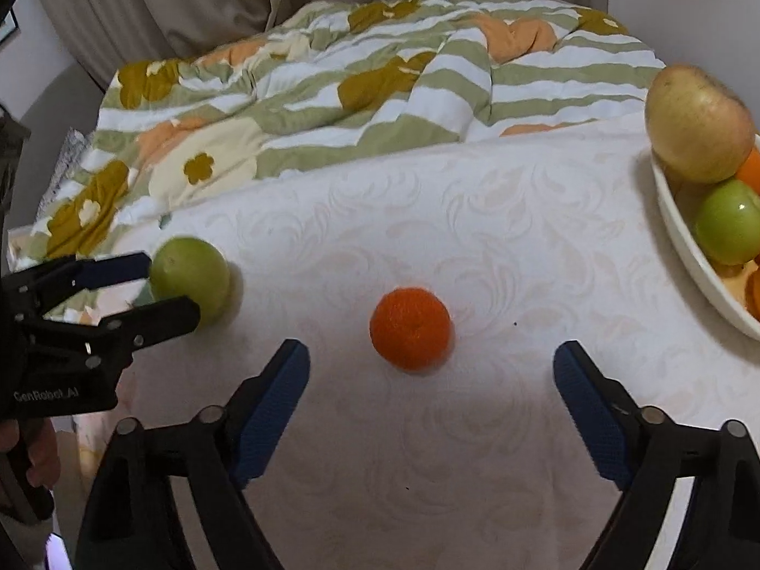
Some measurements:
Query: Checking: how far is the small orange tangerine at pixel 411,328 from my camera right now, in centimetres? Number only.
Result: 13.5
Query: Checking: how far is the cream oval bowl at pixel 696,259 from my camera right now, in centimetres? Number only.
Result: 12.8
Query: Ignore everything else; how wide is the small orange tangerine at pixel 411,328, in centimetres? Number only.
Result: 3.7
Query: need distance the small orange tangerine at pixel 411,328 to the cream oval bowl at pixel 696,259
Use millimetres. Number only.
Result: 144
